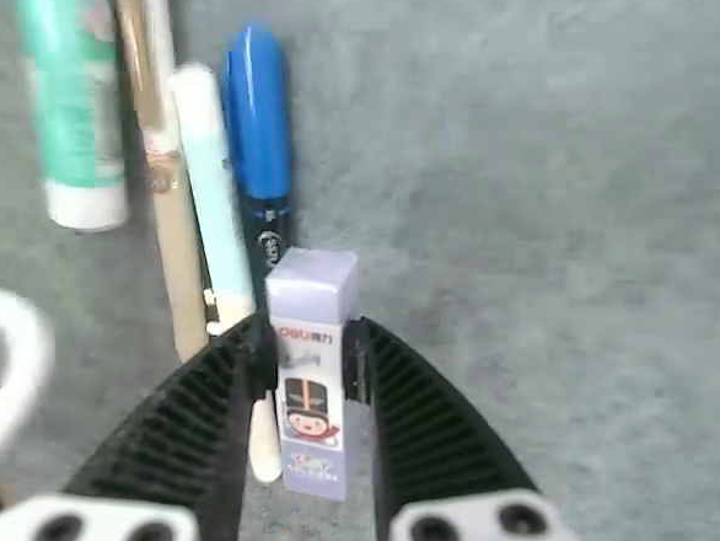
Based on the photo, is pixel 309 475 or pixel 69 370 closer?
pixel 309 475

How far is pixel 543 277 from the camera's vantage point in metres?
0.181

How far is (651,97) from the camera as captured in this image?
0.155 metres

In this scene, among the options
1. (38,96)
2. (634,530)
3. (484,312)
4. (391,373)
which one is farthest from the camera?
(634,530)

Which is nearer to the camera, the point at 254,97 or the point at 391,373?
the point at 391,373

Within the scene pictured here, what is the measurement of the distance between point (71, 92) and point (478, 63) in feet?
0.354

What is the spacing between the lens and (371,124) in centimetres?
16.1

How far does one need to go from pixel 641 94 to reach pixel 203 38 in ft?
0.397

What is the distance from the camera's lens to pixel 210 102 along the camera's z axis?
0.151 m

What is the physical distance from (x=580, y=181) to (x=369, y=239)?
0.065 metres

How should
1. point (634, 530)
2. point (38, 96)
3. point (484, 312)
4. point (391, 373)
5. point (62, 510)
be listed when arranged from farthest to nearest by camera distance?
1. point (634, 530)
2. point (484, 312)
3. point (38, 96)
4. point (391, 373)
5. point (62, 510)

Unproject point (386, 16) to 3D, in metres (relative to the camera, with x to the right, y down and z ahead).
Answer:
(0.007, -0.067, 0.148)

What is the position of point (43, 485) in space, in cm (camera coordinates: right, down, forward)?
(-13.1, 8.9, 23.0)

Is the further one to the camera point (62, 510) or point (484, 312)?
point (484, 312)

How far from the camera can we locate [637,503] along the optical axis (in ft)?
0.725

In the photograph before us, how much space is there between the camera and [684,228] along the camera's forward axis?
0.172m

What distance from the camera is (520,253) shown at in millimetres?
177

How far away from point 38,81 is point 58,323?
89 mm

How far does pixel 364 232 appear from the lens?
0.176m

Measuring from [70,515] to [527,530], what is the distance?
0.198ft

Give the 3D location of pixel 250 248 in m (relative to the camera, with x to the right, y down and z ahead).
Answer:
(-0.034, -0.007, 0.171)

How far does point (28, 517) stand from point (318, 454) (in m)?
0.087

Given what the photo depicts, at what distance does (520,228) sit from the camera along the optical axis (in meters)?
0.173
